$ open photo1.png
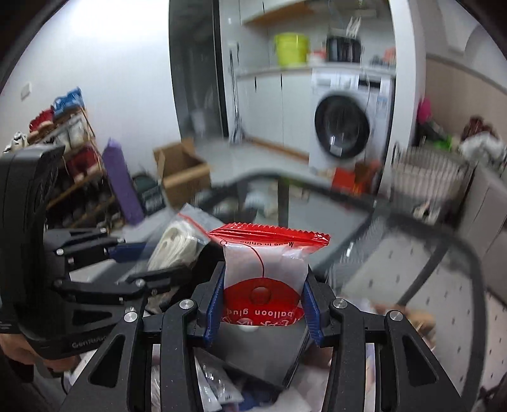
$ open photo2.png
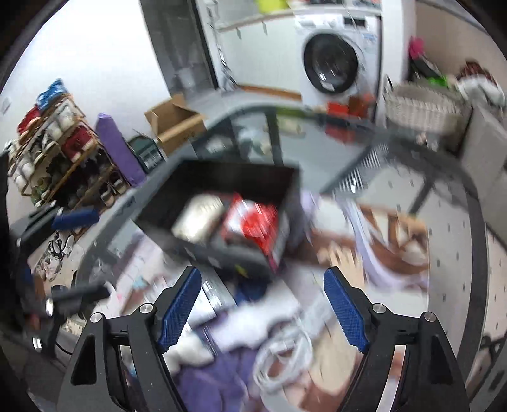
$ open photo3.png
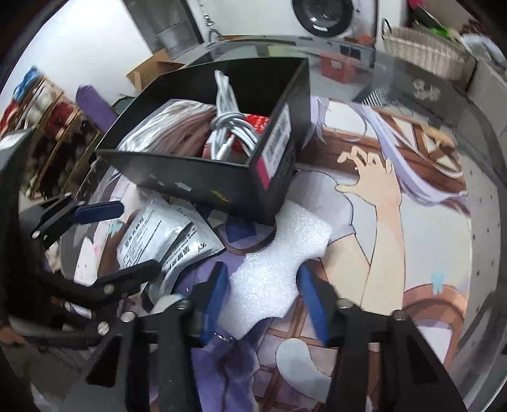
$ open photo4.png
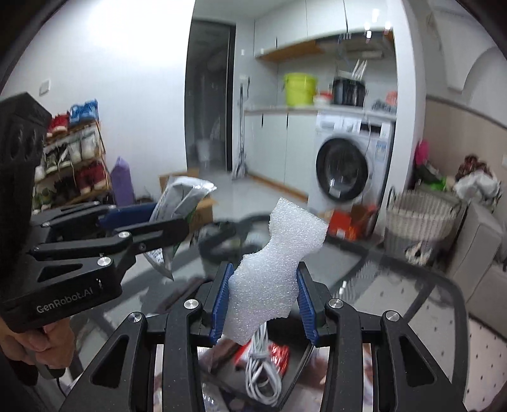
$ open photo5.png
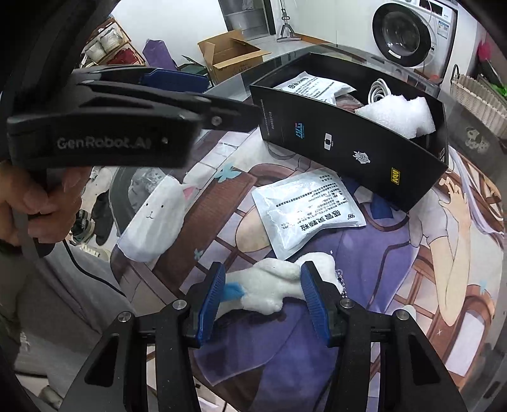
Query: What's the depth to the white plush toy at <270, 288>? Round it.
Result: Approximately 5 in.
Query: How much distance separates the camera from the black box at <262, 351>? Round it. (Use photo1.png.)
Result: Approximately 7 in.
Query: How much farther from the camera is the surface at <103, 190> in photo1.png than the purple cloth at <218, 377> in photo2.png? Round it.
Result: 31 in.
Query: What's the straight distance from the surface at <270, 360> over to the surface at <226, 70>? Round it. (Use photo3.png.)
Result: Approximately 9 in.
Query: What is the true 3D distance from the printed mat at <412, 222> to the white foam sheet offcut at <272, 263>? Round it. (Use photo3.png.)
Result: Approximately 4 in.
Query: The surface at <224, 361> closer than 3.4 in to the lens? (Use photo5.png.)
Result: No.
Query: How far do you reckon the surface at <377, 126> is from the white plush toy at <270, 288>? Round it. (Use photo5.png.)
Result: Approximately 5 in.
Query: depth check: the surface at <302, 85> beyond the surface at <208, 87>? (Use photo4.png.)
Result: No.
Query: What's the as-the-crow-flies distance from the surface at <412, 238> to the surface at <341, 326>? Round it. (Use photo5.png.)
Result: Approximately 5 in.
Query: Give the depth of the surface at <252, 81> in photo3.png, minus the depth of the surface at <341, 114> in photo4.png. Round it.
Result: -38 in.
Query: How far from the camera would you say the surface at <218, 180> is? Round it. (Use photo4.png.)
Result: Approximately 88 in.
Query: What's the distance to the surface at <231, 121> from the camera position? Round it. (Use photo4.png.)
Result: Approximately 81 in.
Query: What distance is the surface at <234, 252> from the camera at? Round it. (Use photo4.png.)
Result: Approximately 19 in.
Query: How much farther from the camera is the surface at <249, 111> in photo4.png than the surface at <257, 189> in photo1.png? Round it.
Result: 57 in.
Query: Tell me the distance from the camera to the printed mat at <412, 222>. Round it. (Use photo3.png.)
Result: Approximately 5 in.
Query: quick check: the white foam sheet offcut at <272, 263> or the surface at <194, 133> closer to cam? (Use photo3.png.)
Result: The white foam sheet offcut at <272, 263>.
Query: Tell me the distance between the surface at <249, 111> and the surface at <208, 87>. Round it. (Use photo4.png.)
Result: Approximately 26 in.
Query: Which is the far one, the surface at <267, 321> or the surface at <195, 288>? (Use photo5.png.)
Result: The surface at <267, 321>.
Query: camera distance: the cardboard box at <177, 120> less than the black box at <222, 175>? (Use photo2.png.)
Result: No.
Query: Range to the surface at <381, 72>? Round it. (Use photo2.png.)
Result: Approximately 28 in.
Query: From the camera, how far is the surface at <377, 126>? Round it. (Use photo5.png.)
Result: Approximately 4 in.
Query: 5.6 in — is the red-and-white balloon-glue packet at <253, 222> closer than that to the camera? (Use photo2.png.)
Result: No.
